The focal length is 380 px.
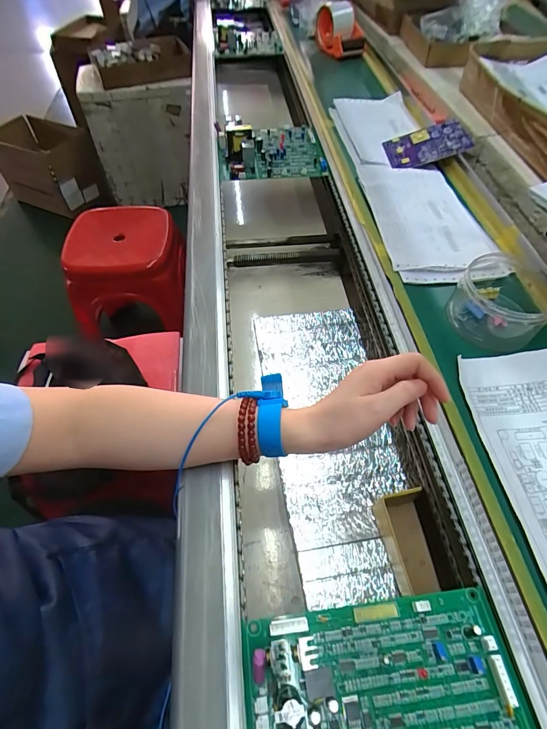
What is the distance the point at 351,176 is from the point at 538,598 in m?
0.580

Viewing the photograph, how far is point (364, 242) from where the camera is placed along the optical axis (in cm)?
51.8

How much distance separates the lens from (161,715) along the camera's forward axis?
13.63 inches

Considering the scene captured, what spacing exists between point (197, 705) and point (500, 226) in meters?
0.598

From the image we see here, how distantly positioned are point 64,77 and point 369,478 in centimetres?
266.2

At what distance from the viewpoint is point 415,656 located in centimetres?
26.8

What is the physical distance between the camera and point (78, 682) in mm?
297

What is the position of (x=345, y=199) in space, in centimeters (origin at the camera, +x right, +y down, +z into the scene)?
(11.2, -25.6, 58.4)

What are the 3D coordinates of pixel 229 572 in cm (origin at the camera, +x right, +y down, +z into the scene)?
(-3.4, 16.2, 29.3)

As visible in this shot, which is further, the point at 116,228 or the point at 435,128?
the point at 116,228

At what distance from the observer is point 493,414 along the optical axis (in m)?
0.363

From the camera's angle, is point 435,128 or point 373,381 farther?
point 435,128

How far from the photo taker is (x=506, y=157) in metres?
0.607

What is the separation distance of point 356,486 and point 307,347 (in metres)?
0.205

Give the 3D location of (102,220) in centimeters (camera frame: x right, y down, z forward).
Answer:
(-48.9, -41.1, 107.7)

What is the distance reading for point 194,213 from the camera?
546 millimetres

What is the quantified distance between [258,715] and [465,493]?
0.736 ft

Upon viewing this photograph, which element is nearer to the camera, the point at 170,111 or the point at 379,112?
the point at 379,112

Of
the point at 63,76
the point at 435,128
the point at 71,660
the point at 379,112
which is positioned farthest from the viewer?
the point at 63,76

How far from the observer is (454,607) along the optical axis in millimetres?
285

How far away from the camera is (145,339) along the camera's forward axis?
77.6cm

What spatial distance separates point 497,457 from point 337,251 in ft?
1.357

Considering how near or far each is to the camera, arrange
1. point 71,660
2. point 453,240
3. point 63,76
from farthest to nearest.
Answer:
point 63,76, point 453,240, point 71,660
